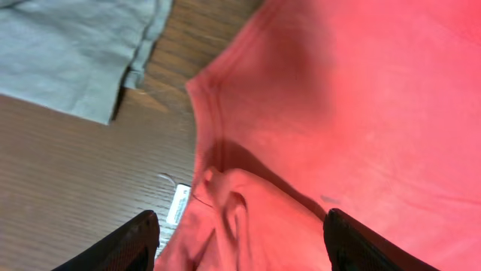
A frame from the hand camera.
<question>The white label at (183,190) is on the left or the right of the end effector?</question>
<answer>left</answer>
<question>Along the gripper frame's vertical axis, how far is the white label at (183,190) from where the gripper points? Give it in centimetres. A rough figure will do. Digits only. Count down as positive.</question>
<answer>5</answer>
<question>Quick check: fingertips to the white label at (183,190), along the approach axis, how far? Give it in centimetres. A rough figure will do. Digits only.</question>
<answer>8</answer>
